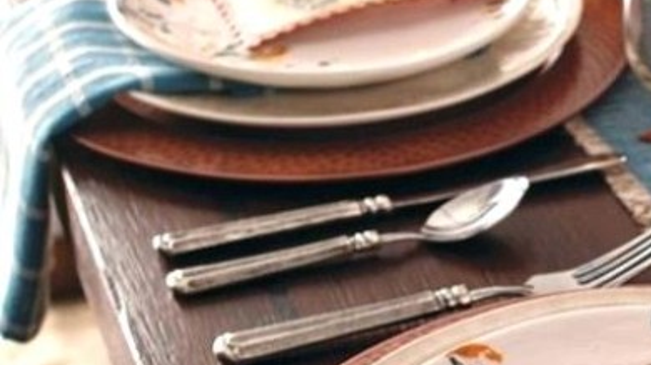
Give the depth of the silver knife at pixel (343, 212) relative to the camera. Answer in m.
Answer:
~1.423m
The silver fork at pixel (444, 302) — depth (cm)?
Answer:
~134.4cm
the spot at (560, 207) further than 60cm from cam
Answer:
yes
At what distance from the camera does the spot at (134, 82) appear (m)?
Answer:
~1.507m
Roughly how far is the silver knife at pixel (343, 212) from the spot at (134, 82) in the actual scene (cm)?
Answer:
~14.9cm
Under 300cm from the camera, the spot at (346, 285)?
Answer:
yes
